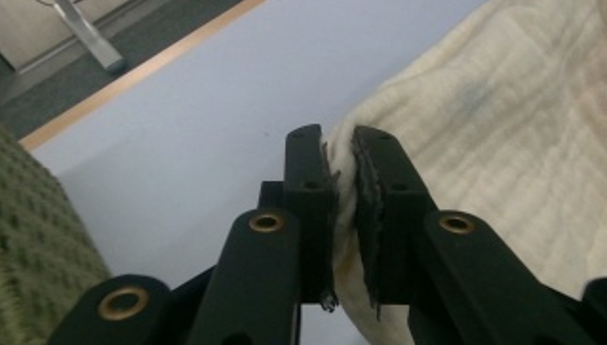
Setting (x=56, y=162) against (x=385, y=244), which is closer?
(x=385, y=244)

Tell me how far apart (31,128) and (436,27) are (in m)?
1.322

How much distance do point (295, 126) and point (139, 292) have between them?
254 millimetres

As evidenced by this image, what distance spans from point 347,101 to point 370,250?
241 mm

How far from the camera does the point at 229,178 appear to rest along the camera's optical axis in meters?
0.293

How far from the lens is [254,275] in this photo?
6.3cm

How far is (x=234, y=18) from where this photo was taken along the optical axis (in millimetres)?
417

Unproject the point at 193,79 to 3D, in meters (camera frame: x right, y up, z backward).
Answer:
(-0.094, 0.079, -0.353)

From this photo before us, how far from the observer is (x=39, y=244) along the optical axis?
0.186m

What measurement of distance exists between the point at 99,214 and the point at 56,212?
4.5 centimetres

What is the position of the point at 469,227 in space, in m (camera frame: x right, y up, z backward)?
(0.030, -0.010, -0.074)

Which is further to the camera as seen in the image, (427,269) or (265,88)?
(265,88)

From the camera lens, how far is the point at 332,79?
1.085 feet

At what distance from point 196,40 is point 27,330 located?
330mm

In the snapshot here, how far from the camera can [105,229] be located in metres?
0.283

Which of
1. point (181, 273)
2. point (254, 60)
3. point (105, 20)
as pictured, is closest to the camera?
point (181, 273)

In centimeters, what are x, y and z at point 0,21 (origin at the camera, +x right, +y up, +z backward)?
(-116.7, 58.0, -159.9)

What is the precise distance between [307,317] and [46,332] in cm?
13.3

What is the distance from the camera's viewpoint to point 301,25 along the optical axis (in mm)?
370

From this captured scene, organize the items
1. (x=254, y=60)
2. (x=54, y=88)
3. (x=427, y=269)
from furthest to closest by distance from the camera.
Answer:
(x=54, y=88), (x=254, y=60), (x=427, y=269)

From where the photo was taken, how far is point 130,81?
38.6 cm

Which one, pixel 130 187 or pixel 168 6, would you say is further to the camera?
pixel 168 6

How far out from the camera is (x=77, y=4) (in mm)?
1599
